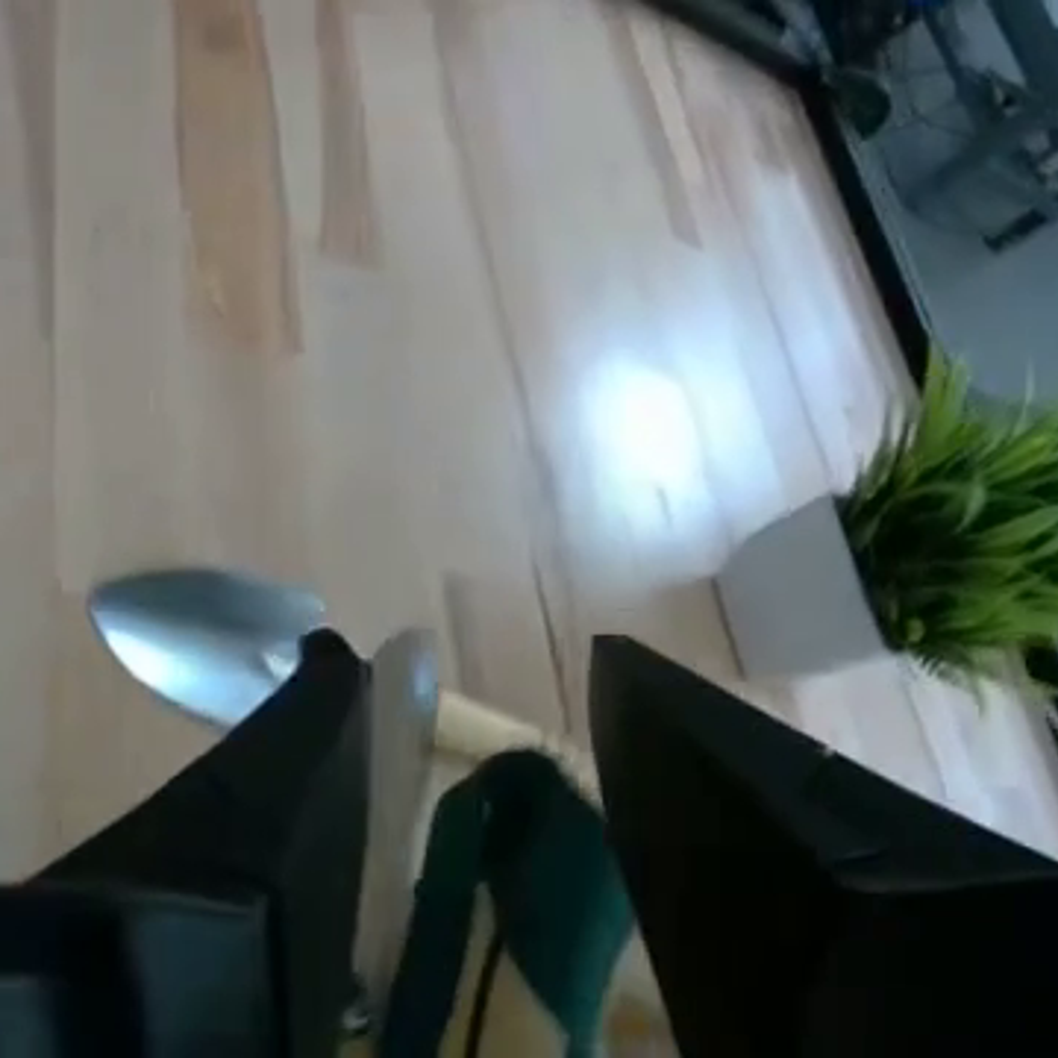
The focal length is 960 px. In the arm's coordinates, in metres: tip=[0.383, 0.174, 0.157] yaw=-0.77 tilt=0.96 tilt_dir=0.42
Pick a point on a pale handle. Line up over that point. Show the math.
Pale handle: pixel (462, 733)
Where the gripper would land: (132, 881)
Offset right in the picture ≈ 0.099 m
Offset up in the picture ≈ 0.053 m
Picture right, in the arm's axes = (cos(yaw), sin(yaw)) = (cos(-0.77), sin(-0.77)) = (0.718, -0.696)
Picture up, in the arm's axes = (-sin(yaw), cos(yaw)) = (0.696, 0.718)
Move = offset right * picture right + offset up * picture up = 0.099 * (0.718, -0.696) + 0.053 * (0.696, 0.718) = (0.108, -0.031) m
New position = tip + move = (0.383, 0.174) + (0.108, -0.031) = (0.491, 0.143) m
Distance to move = sqrt(0.108^2 + (-0.031)^2) = 0.112 m
Lined up to begin with (within 0.02 m)? 0.112 >= 0.02, so no
